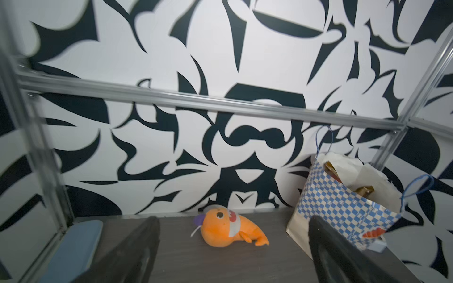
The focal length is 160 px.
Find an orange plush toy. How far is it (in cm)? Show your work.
Position in the image: (225, 227)
Endpoints: (196, 216), (260, 245)
Size in pixels = √((260 - 196)² + (245 - 216)²) = 70 px
True size ≈ 22.0 cm
Depth = focal length · true size / size in pixels = 160 · 22.0 / 70 = 50.3 cm
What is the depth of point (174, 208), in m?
0.597
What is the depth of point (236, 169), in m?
0.591
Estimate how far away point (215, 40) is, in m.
0.395
